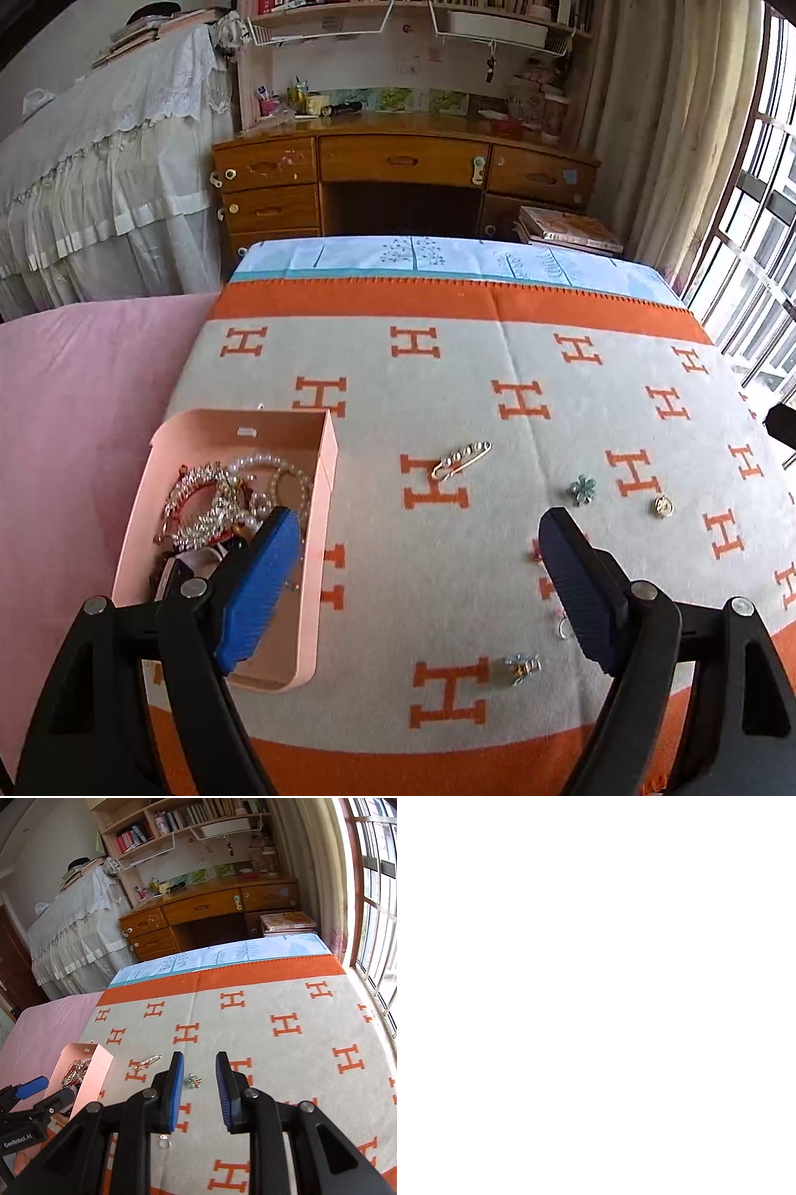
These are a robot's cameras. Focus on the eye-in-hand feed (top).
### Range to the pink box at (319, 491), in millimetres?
225

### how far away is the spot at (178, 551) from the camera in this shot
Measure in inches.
8.2

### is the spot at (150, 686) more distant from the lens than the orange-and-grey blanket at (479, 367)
no

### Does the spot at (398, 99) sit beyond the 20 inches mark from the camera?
yes

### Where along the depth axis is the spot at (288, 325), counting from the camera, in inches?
15.0

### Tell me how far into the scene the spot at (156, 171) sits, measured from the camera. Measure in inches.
32.8

